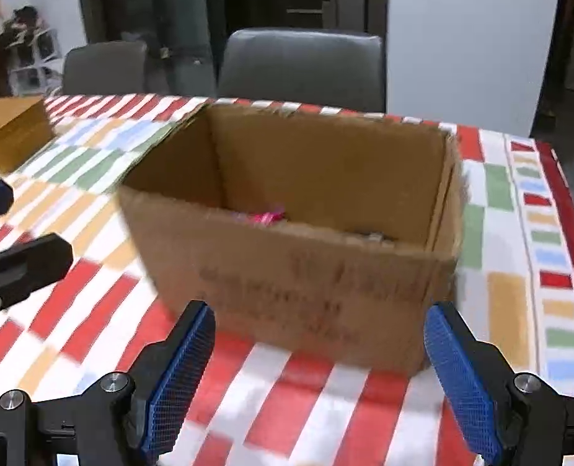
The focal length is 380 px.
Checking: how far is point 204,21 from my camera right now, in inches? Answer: It's about 60.8 inches away.
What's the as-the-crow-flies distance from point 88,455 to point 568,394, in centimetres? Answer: ~34.8 centimetres
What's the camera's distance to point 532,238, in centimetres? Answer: Around 38.4 centimetres.
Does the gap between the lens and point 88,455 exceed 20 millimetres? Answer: Yes.
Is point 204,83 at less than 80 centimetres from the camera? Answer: No.
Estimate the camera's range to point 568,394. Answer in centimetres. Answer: Somewhere near 24.3 centimetres.
